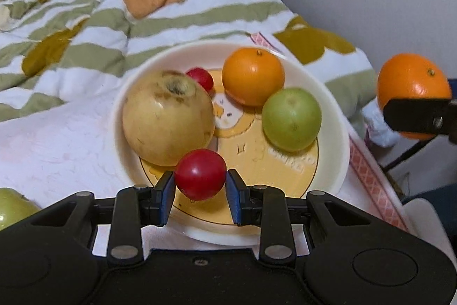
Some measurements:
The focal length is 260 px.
the red fruit at pixel x=200, y=174 - width: 3.1 centimetres.
camera proximity the red fruit at pixel x=200, y=174 vs the bowl: The red fruit.
